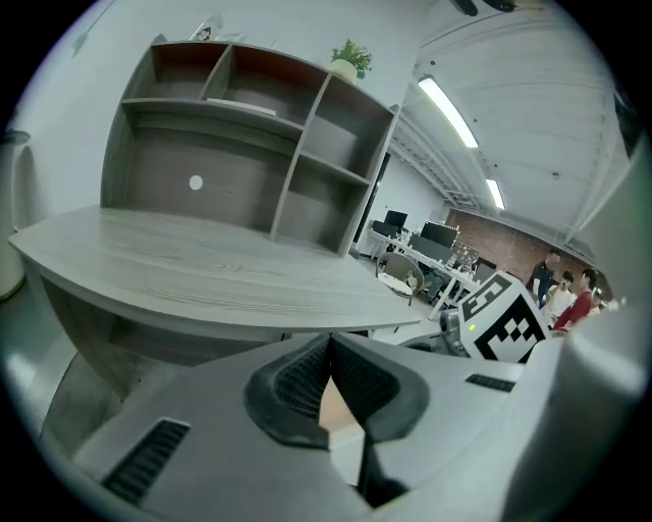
Question: Distance of pixel (422,131) from the lens? Roughly is fine. Spell it out.
Answer: One hundred ninety centimetres

Question: Say the depth of pixel (393,125). Roughly is fine. Spell it out.
Answer: Thirty-nine centimetres

Question: At what distance from the camera does pixel (276,147) appear? Roughly is fine. Spell it out.
Answer: Forty-one centimetres

Question: How far does pixel (422,131) sit from pixel (408,244)? Roughly is fine. Spell it out.
Answer: Two hundred one centimetres

